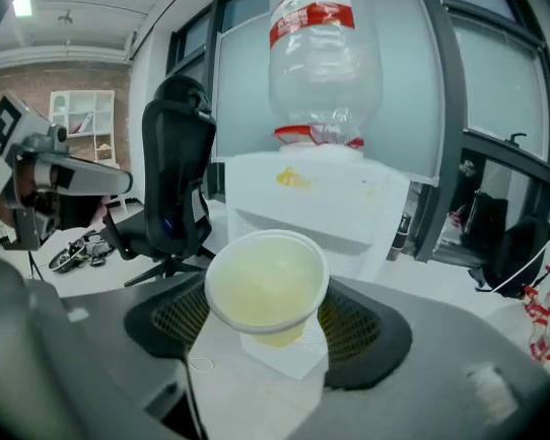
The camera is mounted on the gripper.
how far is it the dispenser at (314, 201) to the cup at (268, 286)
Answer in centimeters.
14.5 cm

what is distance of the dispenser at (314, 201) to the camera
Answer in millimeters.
208 mm

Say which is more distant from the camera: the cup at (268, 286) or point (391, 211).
point (391, 211)

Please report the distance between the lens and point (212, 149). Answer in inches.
48.0 in

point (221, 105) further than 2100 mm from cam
no

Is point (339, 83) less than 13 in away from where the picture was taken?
yes

